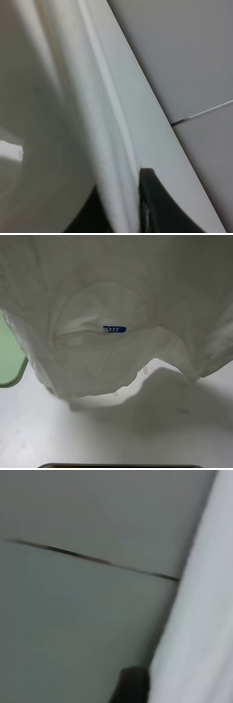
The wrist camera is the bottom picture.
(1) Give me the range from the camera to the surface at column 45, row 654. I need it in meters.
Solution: 0.644
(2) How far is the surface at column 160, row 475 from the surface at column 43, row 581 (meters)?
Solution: 0.207
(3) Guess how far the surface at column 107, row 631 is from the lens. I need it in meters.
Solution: 0.690
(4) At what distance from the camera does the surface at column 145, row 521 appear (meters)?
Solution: 0.656
